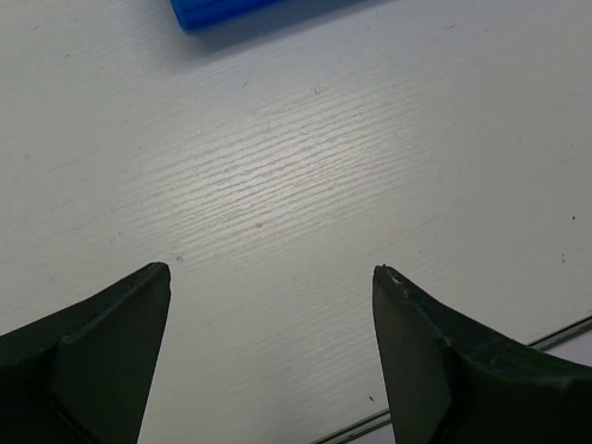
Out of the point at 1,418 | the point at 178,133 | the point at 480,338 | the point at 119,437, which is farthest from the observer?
the point at 178,133

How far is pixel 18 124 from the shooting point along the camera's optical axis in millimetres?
302

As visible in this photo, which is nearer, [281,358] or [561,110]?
[281,358]

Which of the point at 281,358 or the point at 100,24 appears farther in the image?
the point at 100,24

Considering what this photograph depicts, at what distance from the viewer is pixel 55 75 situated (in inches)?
12.12

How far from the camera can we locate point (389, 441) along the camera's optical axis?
27.4 cm

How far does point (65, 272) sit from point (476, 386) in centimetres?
27.9

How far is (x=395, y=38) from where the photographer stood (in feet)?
1.041

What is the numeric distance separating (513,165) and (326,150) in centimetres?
12.2

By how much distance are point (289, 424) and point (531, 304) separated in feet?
0.541

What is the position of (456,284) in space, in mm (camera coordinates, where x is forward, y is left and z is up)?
(291, -99, -39)

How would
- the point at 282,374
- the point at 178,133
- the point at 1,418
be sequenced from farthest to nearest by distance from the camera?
the point at 178,133
the point at 282,374
the point at 1,418

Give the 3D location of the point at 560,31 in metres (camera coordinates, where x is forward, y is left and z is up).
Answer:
(0.320, -0.180, 0.130)

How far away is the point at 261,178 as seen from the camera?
0.300m

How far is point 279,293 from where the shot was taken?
0.289 m

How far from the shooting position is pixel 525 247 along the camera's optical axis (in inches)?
11.65

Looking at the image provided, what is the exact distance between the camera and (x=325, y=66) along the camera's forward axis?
1.027ft

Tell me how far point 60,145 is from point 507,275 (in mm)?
297

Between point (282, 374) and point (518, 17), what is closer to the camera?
point (282, 374)

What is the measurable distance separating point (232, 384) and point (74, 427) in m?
0.203

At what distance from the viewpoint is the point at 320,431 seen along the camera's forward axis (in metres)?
0.276

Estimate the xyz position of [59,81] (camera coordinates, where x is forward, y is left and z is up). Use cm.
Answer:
(30.7, 15.8, 9.4)

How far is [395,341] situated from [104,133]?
0.836ft
